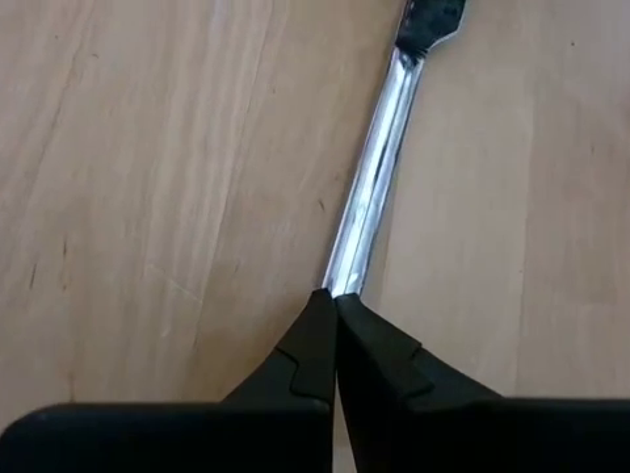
Please tell me the depth of point (369, 40) as seen from the camera.
Answer: I'd say 4.1 inches.
Tell me how far into the scene point (222, 162) sits, measured from the camera.
Answer: 3.5 inches from the camera.
Camera-to-point (411, 101) range?
Answer: Roughly 4.2 inches from the viewpoint.
